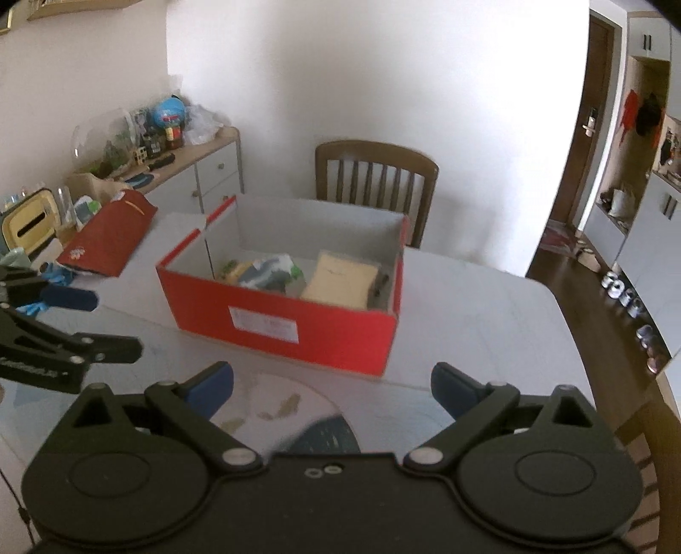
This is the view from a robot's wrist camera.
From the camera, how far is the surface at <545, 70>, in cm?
69.1
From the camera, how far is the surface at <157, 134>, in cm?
95.1
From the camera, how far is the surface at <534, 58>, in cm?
67.7
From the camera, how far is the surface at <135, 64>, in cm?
79.8
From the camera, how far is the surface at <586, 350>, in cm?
135.7
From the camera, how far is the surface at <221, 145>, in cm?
103.7
